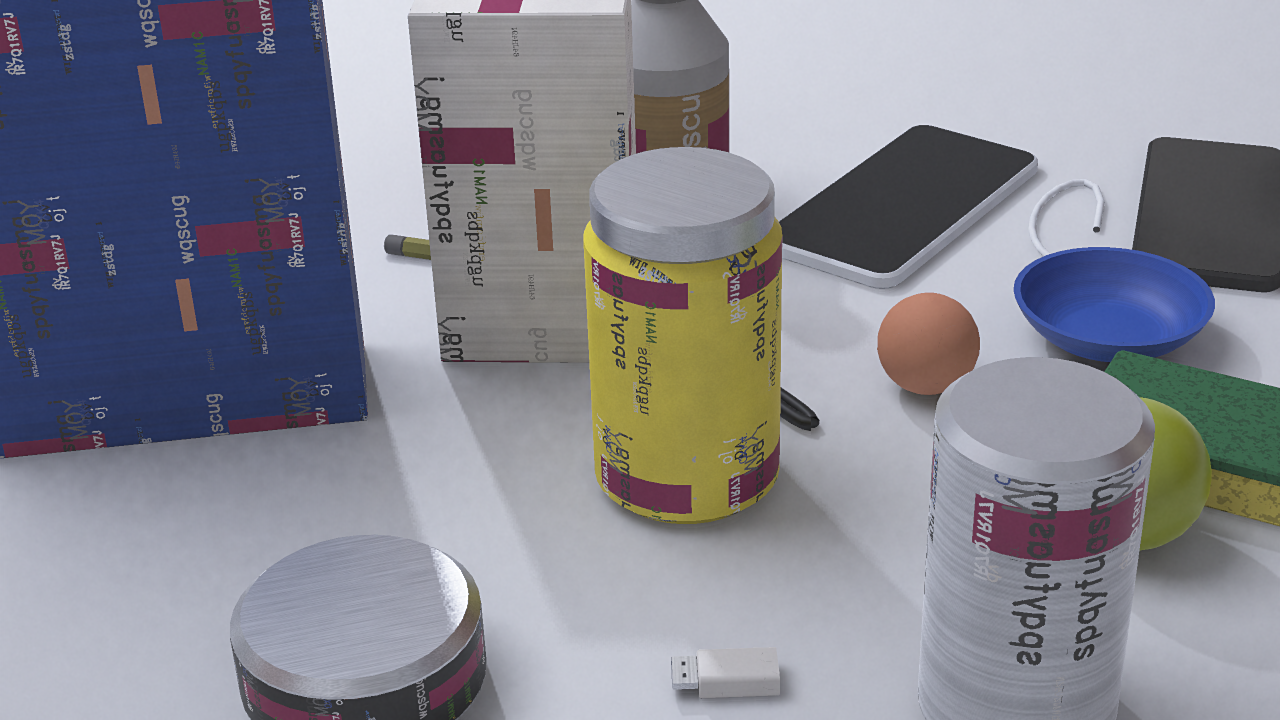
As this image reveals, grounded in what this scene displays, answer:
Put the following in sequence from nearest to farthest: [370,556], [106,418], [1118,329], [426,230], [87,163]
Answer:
1. [370,556]
2. [87,163]
3. [106,418]
4. [1118,329]
5. [426,230]

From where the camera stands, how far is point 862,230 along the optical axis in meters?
0.932

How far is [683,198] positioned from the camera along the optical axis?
70.1cm

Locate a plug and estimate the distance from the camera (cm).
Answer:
(728,672), 66.5 cm

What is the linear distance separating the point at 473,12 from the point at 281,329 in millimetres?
149

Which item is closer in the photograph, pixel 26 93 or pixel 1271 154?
pixel 26 93

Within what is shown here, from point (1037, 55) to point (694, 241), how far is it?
1.652 ft

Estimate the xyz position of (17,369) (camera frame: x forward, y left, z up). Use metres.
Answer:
(0.782, 0.249, -0.004)

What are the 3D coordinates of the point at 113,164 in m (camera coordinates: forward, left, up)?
(0.743, 0.200, 0.074)

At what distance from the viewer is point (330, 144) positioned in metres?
0.751

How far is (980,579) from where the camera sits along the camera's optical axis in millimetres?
598

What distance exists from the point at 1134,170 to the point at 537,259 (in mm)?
345

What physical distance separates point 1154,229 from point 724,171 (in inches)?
11.69

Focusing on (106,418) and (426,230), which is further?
(426,230)

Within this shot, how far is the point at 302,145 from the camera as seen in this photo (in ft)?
2.460

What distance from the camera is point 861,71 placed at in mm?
1110

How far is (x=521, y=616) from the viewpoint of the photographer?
70.9 cm

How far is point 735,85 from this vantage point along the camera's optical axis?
1098mm
